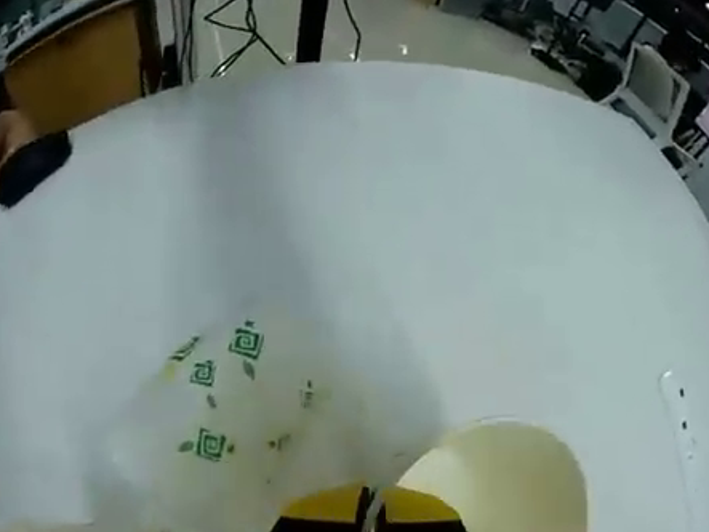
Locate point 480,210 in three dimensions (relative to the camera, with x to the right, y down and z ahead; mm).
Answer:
(97, -45, 248)

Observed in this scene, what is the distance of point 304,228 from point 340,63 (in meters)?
0.261

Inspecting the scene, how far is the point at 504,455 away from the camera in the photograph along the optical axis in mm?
112

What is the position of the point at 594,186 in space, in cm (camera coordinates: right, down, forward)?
(27.9, -10.7, 31.9)

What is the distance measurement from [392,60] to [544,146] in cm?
199.6

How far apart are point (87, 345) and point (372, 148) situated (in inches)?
9.80

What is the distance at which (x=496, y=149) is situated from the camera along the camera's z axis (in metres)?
0.302

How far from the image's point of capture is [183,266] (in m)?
0.186

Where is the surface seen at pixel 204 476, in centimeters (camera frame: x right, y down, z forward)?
(-4.8, 6.2, 8.1)

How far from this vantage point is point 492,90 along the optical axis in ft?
1.266

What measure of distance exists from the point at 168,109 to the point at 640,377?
49.5 centimetres

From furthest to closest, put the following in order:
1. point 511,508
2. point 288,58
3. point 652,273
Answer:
point 288,58 → point 652,273 → point 511,508

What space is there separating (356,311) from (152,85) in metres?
1.850

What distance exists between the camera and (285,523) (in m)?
0.071

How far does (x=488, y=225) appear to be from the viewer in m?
0.241

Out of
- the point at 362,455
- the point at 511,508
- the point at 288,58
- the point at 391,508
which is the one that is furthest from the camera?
the point at 288,58

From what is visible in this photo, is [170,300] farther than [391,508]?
Yes

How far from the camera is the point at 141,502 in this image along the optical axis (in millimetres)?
113

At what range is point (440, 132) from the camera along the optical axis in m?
0.298

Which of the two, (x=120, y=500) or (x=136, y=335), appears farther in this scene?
(x=136, y=335)

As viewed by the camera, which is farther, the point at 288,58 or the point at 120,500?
the point at 288,58

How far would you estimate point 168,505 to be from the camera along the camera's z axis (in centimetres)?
7.1

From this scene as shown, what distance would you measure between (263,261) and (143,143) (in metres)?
0.180
